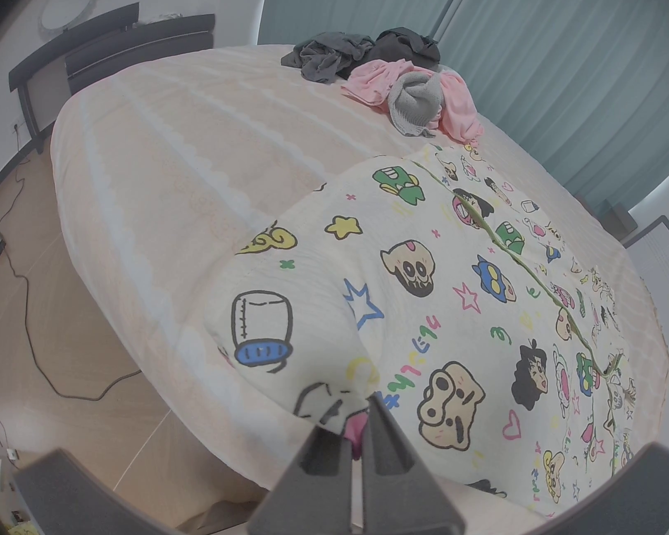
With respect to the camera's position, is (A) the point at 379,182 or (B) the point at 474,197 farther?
(B) the point at 474,197

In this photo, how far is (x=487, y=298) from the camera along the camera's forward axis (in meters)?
0.16

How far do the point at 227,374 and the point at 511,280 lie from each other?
25.8 centimetres

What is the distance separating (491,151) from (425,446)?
0.62 m

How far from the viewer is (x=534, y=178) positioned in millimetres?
476

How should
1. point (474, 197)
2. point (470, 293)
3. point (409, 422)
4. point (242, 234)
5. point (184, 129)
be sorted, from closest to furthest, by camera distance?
point (409, 422) → point (242, 234) → point (470, 293) → point (184, 129) → point (474, 197)

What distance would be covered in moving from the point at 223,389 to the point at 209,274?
2.47 inches

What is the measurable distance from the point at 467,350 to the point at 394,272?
0.08 meters

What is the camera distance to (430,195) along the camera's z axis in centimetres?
19.8

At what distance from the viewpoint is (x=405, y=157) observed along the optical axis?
0.23 meters

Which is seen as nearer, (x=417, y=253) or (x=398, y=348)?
(x=398, y=348)

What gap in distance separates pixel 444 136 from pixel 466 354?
39.7cm

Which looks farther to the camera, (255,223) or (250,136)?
(250,136)

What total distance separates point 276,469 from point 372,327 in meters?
0.09

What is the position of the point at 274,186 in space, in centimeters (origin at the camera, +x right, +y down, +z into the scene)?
(-4.6, -6.1, 15.7)

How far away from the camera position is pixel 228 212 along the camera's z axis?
5.37 inches

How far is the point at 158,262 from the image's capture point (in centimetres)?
11.2

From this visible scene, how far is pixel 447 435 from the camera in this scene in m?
0.10

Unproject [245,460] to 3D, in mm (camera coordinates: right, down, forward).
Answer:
(-48, 95, 80)

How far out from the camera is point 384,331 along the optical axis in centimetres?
11.8

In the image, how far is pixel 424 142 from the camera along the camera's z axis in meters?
0.29

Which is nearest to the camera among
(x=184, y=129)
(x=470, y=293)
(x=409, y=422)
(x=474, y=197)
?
(x=409, y=422)

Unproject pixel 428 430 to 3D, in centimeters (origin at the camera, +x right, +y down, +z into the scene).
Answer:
(5.2, 9.2, 9.4)
